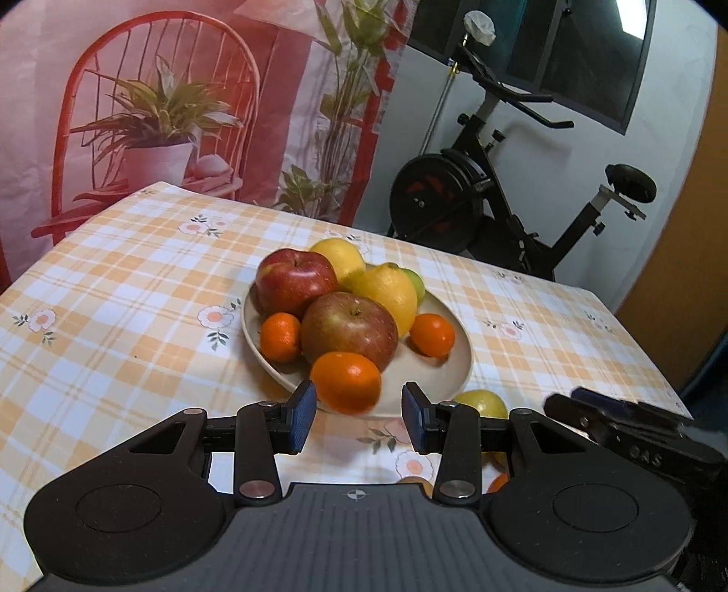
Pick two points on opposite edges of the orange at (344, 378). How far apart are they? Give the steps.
Real size ≈ 3.3 cm
Endpoints: (342, 413), (347, 353)
Apparent size = √((347 - 342)² + (413 - 353)²) = 60 px
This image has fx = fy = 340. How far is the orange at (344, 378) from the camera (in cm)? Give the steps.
Distance from the camera = focal length × real size / apparent size = 340 × 3.3 / 60 = 18.7 cm
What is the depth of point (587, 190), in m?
1.132
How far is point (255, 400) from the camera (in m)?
0.219
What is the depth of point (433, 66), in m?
1.321
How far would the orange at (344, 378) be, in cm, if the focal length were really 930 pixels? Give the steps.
Distance from the camera = focal length × real size / apparent size = 930 × 3.3 / 60 = 51.1 cm
